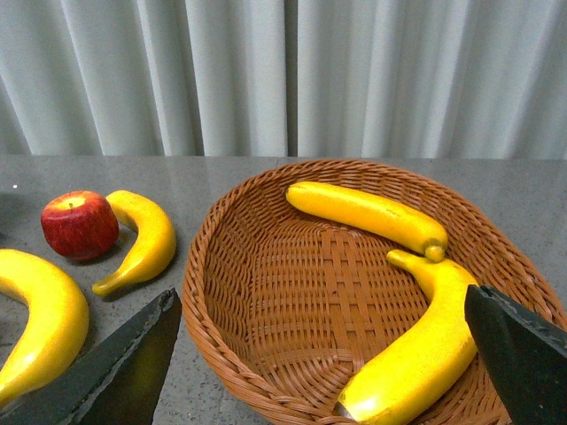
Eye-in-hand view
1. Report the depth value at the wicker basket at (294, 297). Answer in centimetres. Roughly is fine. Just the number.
31
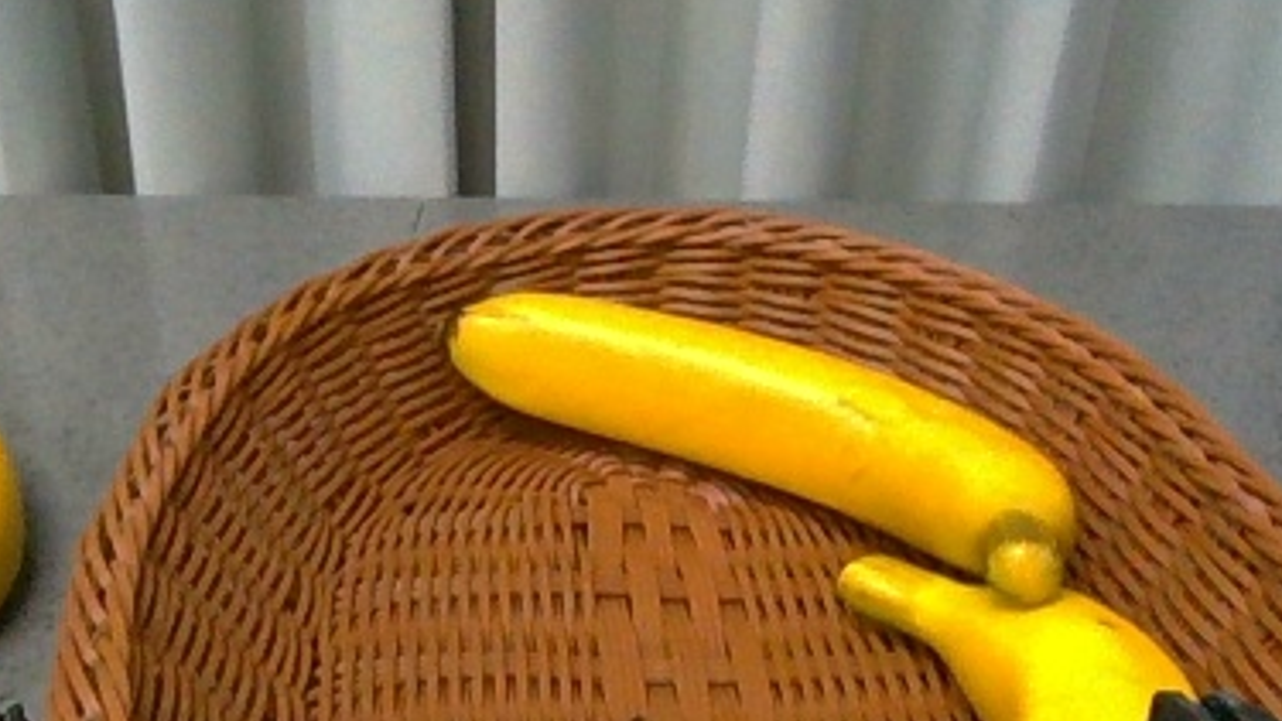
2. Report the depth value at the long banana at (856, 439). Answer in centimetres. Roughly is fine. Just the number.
36
